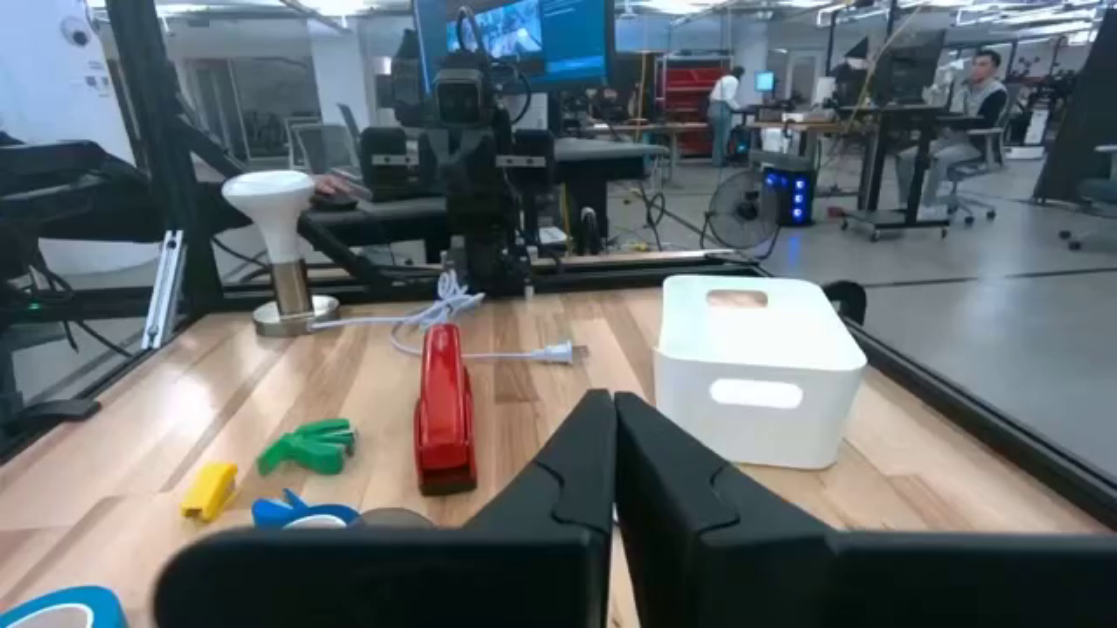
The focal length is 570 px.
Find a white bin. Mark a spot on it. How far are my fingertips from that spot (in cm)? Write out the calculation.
Where the fingertips would meet: at (616, 417), depth: about 10.9 cm
White bin: at (758, 363), depth: about 37.7 cm
Forward = object depth - fingertip depth = 37.7 - 10.9 = 26.8 cm
Right of the fingertips: about 11.9 cm
Down from the fingertips: about 1.0 cm
Distance = sqrt(forward^2 + right^2 + down^2) = sqrt(26.8^2 + 11.9^2 + 1.0^2) = 29.3 cm
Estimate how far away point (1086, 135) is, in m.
4.270
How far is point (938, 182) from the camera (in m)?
4.561
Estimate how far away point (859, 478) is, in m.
0.383
